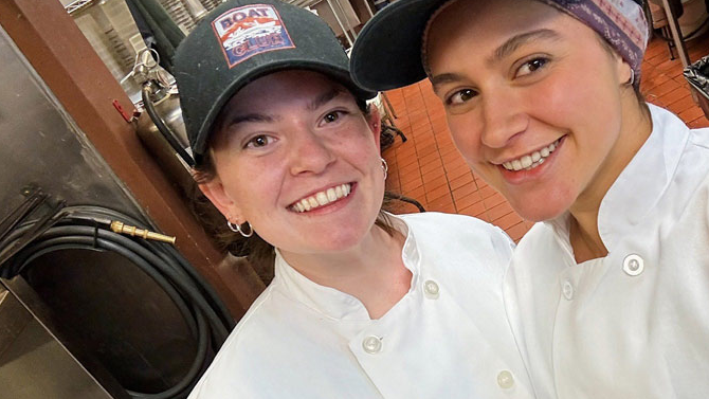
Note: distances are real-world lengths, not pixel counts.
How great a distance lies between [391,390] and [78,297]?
1735 millimetres

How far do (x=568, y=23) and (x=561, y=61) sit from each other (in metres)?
0.06

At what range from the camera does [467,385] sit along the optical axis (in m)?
1.19

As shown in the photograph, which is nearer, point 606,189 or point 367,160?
point 606,189

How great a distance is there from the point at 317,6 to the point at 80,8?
258cm

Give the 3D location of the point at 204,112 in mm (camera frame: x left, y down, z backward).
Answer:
(270, -159, -1123)

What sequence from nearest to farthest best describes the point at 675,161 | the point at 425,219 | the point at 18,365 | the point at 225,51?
1. the point at 675,161
2. the point at 225,51
3. the point at 425,219
4. the point at 18,365

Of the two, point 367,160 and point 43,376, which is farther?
point 43,376

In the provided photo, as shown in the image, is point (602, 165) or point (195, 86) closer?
point (602, 165)

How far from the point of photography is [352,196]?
1.20 meters

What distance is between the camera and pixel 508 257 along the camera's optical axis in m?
1.49

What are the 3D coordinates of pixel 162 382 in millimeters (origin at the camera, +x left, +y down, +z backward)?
(839, 811, -2711)

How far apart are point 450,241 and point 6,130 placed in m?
1.58

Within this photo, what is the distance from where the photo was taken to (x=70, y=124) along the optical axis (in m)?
2.18

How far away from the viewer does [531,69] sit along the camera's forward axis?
0.85 metres

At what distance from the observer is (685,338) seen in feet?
2.60

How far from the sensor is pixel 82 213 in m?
2.16

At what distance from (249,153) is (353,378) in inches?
19.3

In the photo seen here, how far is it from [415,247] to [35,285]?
1.70 m

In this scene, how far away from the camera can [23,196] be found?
7.14 ft

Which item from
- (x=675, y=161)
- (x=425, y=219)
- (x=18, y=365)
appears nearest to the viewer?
(x=675, y=161)

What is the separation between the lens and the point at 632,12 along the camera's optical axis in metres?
0.89

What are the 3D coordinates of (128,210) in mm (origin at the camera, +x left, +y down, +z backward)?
(839, 41, -2326)
